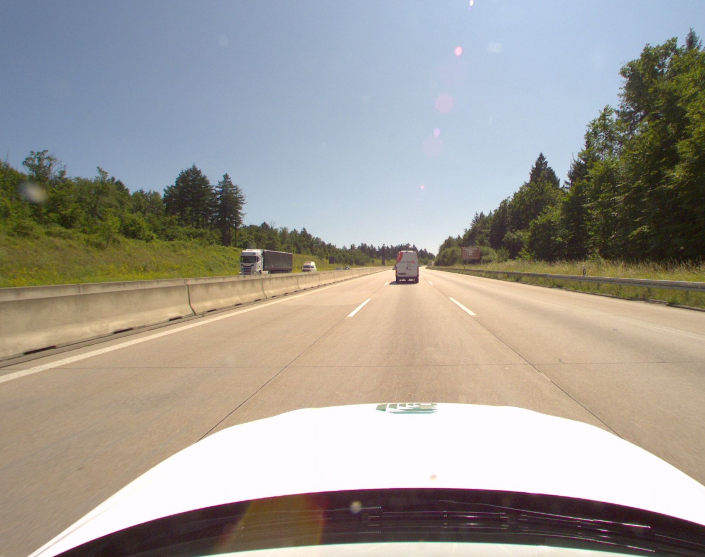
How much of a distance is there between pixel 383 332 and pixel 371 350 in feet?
5.30

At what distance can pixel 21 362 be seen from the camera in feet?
22.9

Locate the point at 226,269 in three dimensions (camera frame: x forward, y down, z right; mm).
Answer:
(68305, -1634, -21234)

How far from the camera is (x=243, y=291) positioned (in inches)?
656

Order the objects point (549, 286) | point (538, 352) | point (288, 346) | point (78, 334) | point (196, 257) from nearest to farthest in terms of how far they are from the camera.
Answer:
1. point (538, 352)
2. point (288, 346)
3. point (78, 334)
4. point (549, 286)
5. point (196, 257)

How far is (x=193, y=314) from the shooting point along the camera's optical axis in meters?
12.7

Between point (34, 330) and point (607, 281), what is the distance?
64.8 ft

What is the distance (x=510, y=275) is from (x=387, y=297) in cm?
2024

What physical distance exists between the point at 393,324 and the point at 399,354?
10.2ft

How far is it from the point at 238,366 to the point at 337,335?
2668 mm

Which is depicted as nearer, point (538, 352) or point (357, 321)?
point (538, 352)

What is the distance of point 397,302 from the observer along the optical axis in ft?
48.4

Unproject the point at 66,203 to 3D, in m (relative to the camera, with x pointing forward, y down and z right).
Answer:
(72.15, -13.10, -49.05)

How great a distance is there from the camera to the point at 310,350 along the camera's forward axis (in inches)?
270

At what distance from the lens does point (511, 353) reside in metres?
6.01

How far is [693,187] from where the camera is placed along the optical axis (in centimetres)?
1886

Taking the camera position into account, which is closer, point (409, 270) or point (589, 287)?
point (589, 287)

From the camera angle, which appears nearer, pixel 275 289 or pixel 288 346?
pixel 288 346

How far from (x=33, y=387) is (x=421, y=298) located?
13092 mm

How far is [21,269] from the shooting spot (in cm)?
3597

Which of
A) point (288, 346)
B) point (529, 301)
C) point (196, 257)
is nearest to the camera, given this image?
point (288, 346)

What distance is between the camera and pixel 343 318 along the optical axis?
10.7m

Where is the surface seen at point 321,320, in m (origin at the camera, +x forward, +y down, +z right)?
(10.45, 1.12, -0.76)
